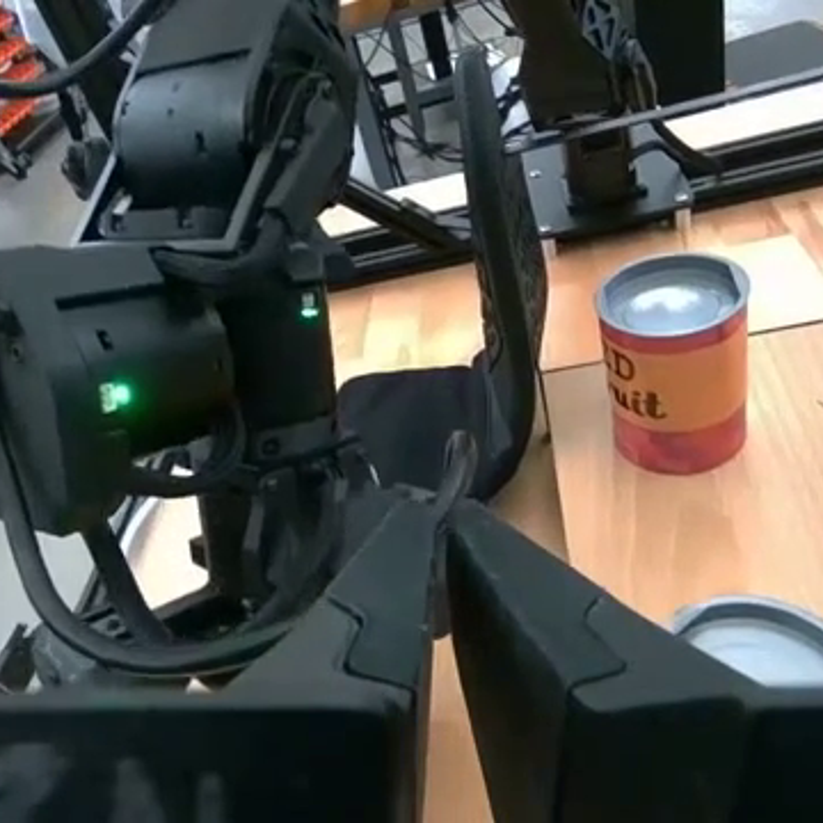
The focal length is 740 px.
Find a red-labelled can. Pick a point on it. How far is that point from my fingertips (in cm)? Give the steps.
Where the fingertips would meet: at (449, 536), depth ~ 10.9 cm
Red-labelled can: at (670, 364), depth ~ 31.4 cm
Ahead = object depth - fingertip depth = 31.4 - 10.9 = 20.5 cm
Right of the fingertips ~ 11.5 cm
Down from the fingertips ~ -3.8 cm
Total distance = sqrt(ahead**2 + right**2 + down**2) = sqrt(20.5**2 + 11.5**2 + (-3.8)**2) = 23.8 cm
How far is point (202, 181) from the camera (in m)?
0.237
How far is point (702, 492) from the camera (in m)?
0.346
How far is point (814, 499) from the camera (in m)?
0.325
